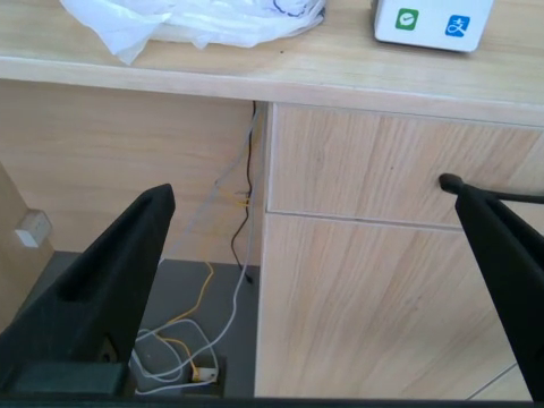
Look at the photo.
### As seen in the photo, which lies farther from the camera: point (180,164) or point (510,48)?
point (180,164)

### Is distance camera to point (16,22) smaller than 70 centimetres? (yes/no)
yes

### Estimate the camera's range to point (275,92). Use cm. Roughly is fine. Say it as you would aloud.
thirty centimetres

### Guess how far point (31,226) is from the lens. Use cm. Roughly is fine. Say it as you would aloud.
one hundred twenty centimetres

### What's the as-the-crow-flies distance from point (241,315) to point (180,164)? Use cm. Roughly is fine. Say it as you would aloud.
fifty-two centimetres

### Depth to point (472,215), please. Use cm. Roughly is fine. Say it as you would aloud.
twelve centimetres

